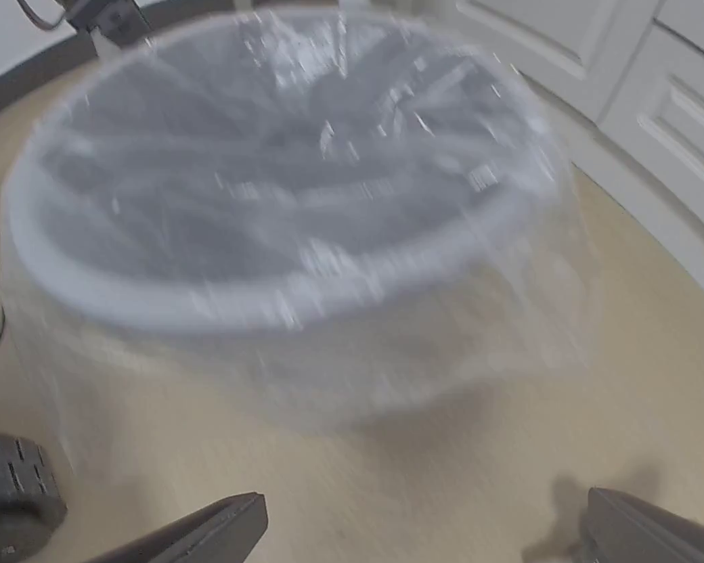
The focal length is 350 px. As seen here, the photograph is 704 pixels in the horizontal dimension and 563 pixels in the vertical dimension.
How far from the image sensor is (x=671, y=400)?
27.9 cm

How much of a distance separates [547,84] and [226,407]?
0.634 meters

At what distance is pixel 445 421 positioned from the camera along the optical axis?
0.938 ft

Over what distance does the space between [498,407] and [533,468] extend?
65mm

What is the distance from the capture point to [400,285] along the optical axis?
0.296 feet

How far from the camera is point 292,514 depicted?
245 mm

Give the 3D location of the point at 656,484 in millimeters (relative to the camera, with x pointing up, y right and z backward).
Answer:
(-200, 298, -230)

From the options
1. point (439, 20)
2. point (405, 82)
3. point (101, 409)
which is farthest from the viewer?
point (439, 20)

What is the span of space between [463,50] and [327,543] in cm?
34.6

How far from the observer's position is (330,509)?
24.7 centimetres

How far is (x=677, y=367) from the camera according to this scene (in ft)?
0.991

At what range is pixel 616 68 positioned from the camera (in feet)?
1.201

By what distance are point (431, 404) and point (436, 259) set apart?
0.241 meters

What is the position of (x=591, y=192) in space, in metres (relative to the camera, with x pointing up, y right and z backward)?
(0.153, 0.374, -0.473)

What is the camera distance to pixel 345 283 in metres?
0.089

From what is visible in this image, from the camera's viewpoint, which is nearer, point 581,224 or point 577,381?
point 577,381

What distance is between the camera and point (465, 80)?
16.8 centimetres

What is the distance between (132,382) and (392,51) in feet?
1.145

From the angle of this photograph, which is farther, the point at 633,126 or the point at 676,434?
the point at 633,126

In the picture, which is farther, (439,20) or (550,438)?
(439,20)

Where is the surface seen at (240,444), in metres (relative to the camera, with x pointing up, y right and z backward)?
(-0.135, -0.099, -0.278)

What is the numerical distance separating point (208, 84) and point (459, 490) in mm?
353

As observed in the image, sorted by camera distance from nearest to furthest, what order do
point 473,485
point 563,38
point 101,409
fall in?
point 473,485, point 101,409, point 563,38
